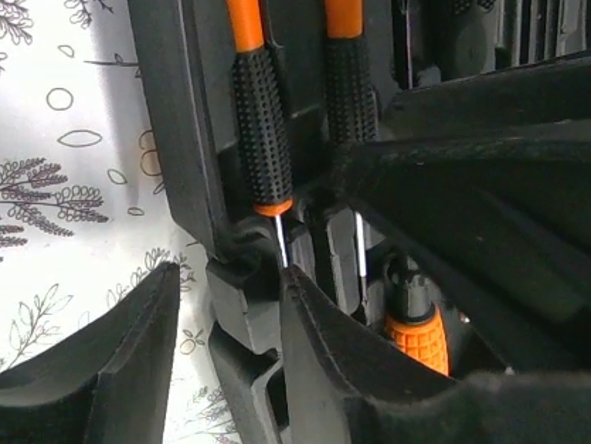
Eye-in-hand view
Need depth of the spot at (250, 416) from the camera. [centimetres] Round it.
Around 17 cm
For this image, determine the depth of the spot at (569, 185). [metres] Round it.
Around 0.11 m
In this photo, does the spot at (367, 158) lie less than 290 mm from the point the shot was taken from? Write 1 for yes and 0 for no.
1
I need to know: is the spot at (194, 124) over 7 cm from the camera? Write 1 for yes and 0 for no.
1
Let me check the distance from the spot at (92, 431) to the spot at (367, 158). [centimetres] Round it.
Around 9 cm
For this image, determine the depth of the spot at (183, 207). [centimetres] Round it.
Around 14 cm
